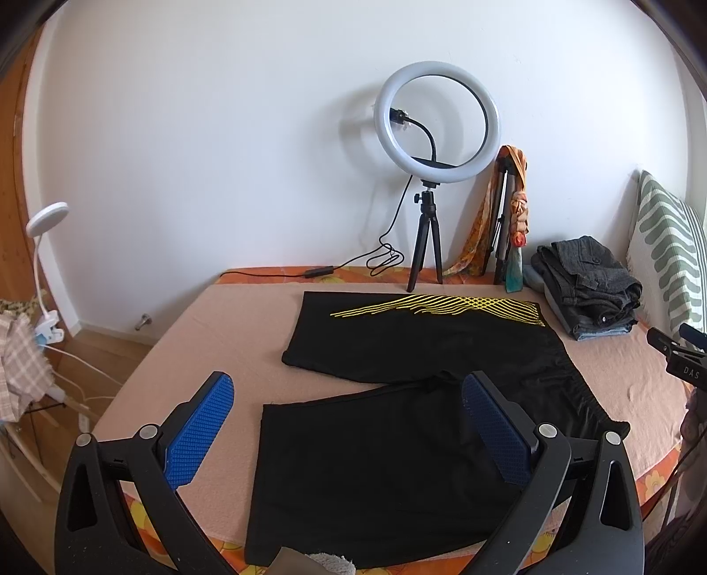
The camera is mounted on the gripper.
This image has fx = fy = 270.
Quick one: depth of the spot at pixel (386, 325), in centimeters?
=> 44.4 centimeters
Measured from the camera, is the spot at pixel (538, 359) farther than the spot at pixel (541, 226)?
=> no
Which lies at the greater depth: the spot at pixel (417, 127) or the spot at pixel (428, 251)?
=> the spot at pixel (428, 251)
